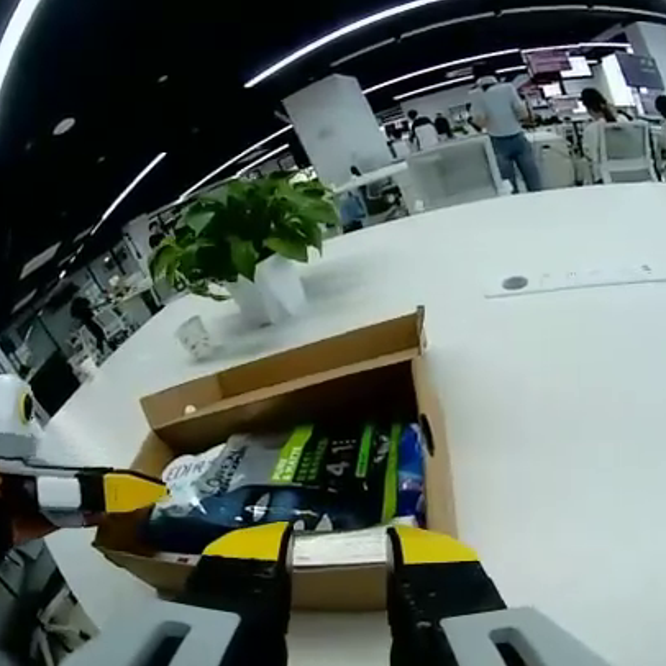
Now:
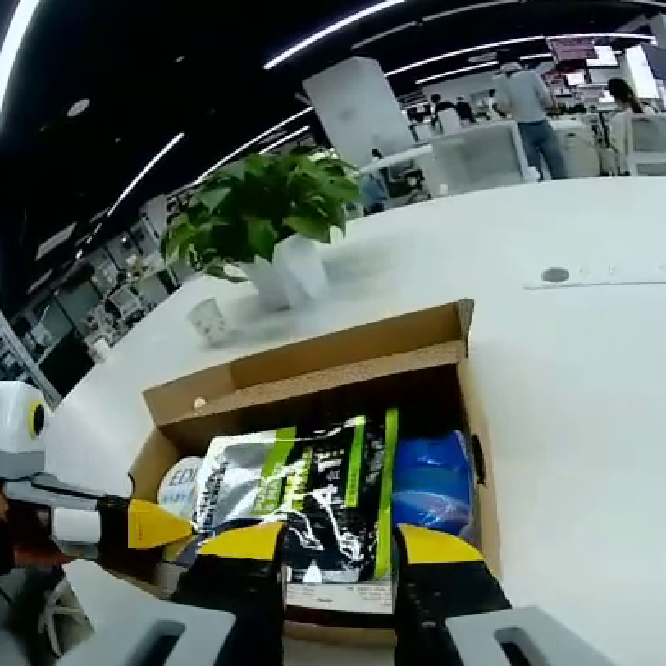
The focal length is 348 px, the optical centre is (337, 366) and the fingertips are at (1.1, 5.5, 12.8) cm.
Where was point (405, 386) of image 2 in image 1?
[367, 385]
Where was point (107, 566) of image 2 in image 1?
[105, 550]
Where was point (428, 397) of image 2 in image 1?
[388, 394]
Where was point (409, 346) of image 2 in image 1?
[375, 353]
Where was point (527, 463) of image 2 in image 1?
[481, 455]
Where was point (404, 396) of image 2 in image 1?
[367, 392]
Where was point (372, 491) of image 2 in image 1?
[347, 478]
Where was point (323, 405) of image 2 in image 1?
[299, 406]
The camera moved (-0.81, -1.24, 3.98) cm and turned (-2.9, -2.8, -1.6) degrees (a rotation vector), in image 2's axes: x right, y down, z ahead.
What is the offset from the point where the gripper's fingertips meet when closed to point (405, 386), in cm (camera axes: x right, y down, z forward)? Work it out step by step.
In image 1: (367, 385)
Lens distortion: too large to triangulate
Estimated depth ≈ 22.7 cm
Right of the camera = (x − centre x) × depth / focal length = (405 − 337) × 22.7 / 348 = 4.4 cm
Down from the camera = (y − centre y) × depth / focal length = (386 − 366) × 22.7 / 348 = 1.3 cm
Offset = (right, down, depth) − fingertips = (4.4, 1.3, 22.7) − (1.1, 5.5, 12.8) = (3.3, -4.2, 9.9) cm
Would the fingertips close on that exact spot? no
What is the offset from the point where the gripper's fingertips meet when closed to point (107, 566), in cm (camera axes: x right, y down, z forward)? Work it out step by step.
In image 1: (105, 550)
Lens distortion: too large to triangulate
Estimated depth ≈ 18.2 cm
Right of the camera ≈ -16.9 cm
Down from the camera ≈ 14.7 cm
Offset = (right, down, depth) − fingertips = (-16.9, 14.7, 18.2) − (1.1, 5.5, 12.8) = (-18.0, 9.2, 5.4) cm
Would the fingertips close on that exact spot? no
